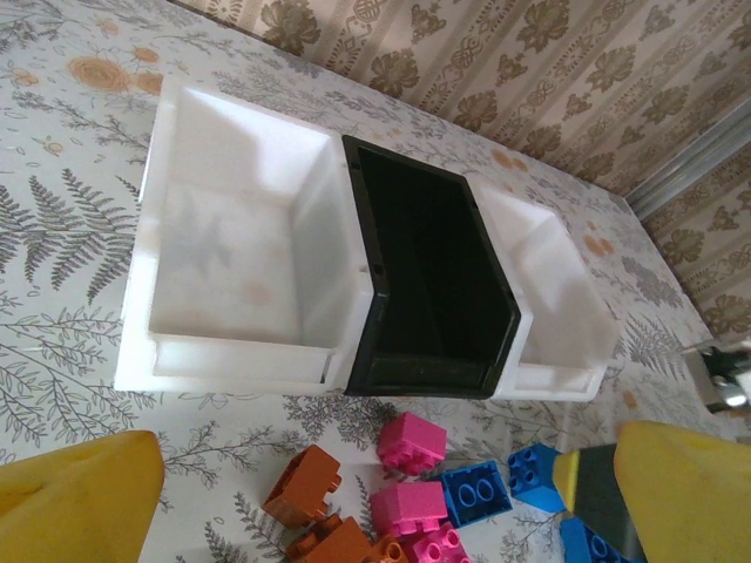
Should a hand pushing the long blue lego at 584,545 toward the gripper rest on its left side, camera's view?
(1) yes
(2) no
2
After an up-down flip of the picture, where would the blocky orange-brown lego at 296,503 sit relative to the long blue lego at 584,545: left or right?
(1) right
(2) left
2
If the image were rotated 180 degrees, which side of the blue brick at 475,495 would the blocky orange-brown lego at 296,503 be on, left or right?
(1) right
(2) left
1
